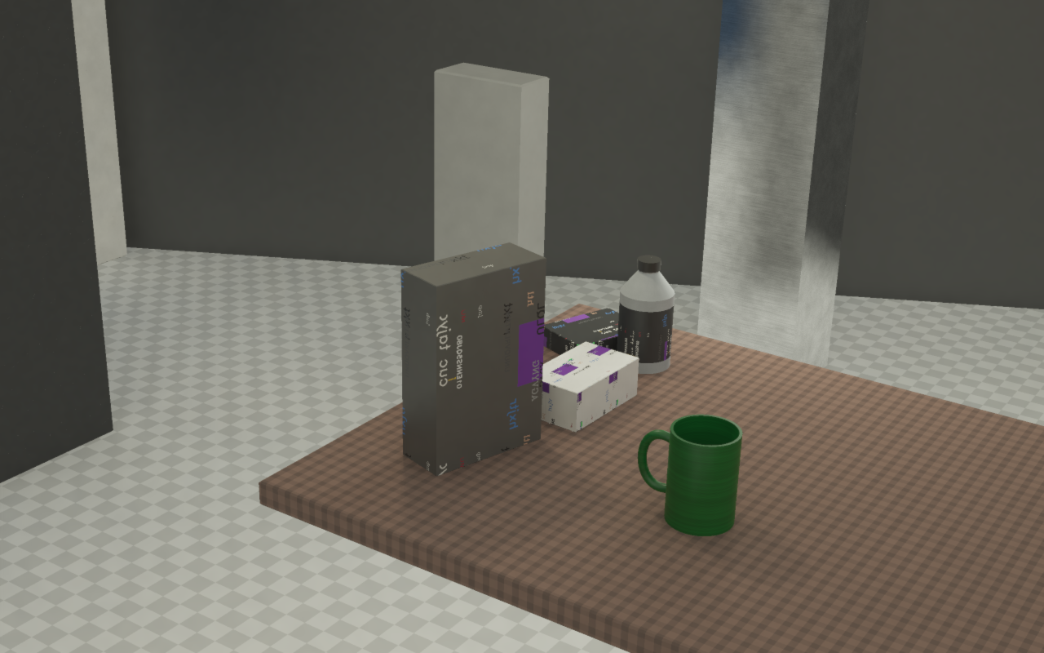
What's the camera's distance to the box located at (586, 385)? 1.67 meters
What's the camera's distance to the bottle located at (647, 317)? 1.80 meters
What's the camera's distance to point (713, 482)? 1.43 meters
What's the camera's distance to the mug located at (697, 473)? 1.43 meters
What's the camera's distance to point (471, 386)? 1.55 meters
